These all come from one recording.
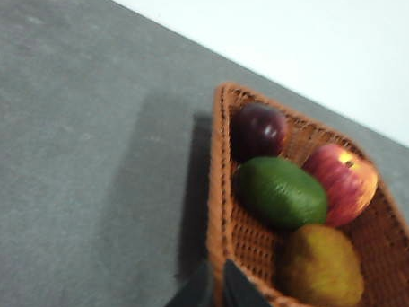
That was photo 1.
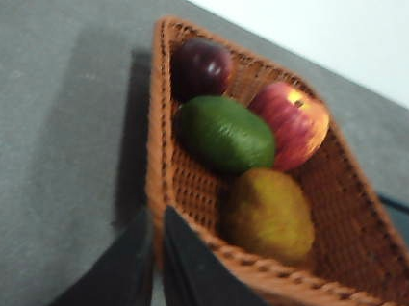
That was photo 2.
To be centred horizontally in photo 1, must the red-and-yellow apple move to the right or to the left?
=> Left.
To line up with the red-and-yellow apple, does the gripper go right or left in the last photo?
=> Right.
